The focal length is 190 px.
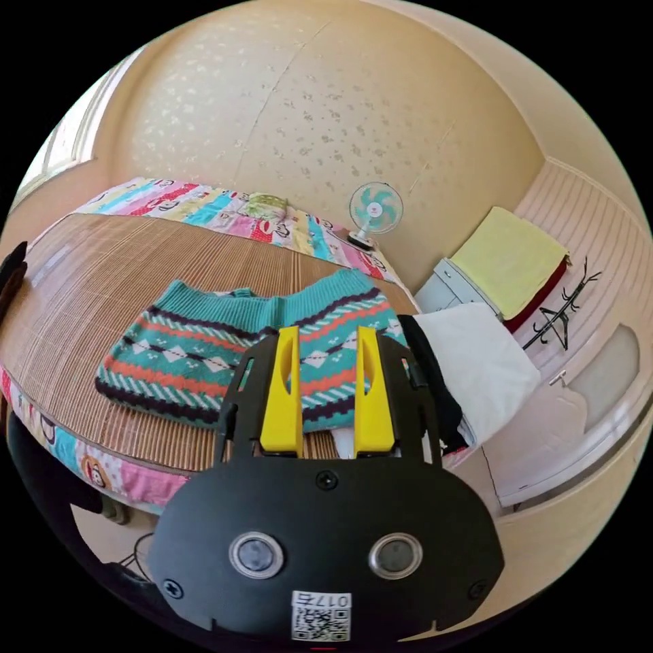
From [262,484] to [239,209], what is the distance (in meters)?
1.296

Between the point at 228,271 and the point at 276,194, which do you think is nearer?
the point at 228,271

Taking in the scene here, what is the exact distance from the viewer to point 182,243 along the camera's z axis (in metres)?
0.526

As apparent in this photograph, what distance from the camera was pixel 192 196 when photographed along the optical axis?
2.654ft

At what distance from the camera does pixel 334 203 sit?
1.307 meters

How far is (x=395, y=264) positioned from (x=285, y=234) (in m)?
1.258

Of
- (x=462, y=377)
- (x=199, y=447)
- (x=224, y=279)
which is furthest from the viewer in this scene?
(x=224, y=279)

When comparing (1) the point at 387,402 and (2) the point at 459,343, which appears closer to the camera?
(1) the point at 387,402

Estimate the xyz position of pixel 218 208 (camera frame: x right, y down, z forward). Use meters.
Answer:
(-0.611, -0.700, 0.832)

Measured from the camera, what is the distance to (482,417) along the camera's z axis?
0.306 meters

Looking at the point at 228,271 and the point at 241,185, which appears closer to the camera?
the point at 228,271

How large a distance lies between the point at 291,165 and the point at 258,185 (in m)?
0.286

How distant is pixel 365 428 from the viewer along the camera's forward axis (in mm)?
65

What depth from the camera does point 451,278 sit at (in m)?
1.652

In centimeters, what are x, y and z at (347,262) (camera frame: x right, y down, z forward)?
(11.1, -37.8, 97.8)

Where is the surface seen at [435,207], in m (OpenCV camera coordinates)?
(0.999, -1.156, 1.365)

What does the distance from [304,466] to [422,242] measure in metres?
2.057

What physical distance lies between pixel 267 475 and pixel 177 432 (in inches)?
11.58

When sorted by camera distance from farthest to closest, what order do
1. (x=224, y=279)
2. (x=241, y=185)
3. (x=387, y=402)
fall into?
(x=241, y=185), (x=224, y=279), (x=387, y=402)

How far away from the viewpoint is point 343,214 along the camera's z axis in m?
1.384

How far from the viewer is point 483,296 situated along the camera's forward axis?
1.426 meters

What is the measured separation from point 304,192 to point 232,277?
1133 mm

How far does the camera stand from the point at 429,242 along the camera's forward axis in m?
1.624
